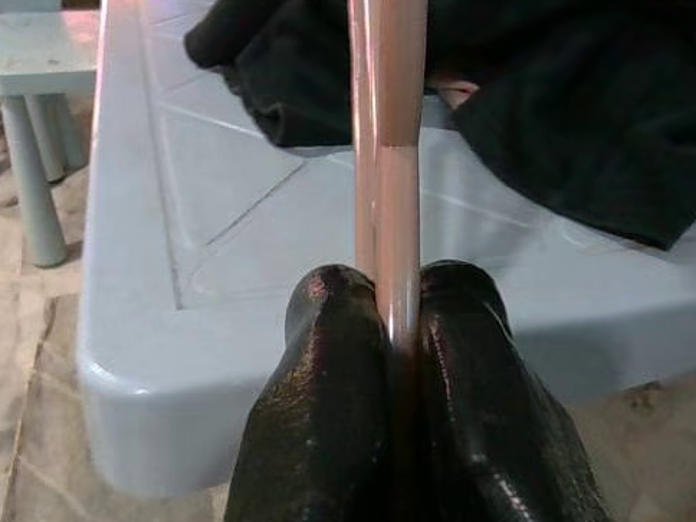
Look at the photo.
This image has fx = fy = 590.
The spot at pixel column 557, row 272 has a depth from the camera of 19.1 centimeters.
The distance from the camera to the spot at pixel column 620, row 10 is 24.2 centimeters.
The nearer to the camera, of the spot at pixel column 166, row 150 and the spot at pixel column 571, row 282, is the spot at pixel column 571, row 282.
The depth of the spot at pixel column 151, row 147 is 24.2 centimeters.
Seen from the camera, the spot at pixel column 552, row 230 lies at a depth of 21.1 centimeters.
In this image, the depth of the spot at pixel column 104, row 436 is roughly 14.5 centimeters.
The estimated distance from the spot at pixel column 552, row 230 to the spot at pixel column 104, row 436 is 16.0 centimeters.
